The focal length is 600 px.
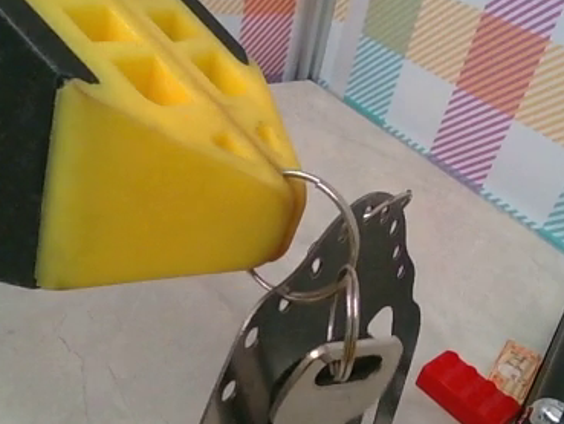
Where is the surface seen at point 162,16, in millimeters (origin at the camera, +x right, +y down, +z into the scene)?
(-22, -35, 112)

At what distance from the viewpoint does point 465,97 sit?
72.0cm

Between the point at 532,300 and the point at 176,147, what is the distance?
512 mm

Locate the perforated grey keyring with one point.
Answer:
(237,384)

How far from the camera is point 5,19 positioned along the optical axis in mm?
80

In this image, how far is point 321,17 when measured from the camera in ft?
2.880

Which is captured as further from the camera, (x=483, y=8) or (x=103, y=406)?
(x=483, y=8)

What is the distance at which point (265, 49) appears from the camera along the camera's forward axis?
884 millimetres

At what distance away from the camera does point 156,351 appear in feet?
1.333

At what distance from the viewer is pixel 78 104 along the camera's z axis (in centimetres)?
8.0

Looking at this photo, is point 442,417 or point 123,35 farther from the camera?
point 442,417

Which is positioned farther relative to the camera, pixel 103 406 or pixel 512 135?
pixel 512 135

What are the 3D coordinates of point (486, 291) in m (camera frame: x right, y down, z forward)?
(0.182, 0.071, 0.530)

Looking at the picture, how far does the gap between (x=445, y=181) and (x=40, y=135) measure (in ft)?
2.122

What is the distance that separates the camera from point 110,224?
89 mm

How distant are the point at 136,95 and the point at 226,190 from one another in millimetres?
19

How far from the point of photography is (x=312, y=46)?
2.950 ft

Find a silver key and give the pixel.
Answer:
(329, 381)

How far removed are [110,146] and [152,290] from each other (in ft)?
1.270
